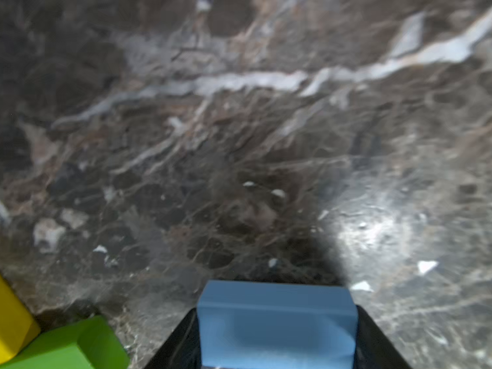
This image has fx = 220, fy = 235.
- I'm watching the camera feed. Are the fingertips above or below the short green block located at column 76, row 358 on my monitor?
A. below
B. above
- B
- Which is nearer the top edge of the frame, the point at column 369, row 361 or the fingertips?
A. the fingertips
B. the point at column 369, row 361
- A
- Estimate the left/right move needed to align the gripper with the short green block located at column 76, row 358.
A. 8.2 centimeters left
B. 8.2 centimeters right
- A
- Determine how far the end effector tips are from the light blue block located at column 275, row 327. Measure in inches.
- 0.7 inches
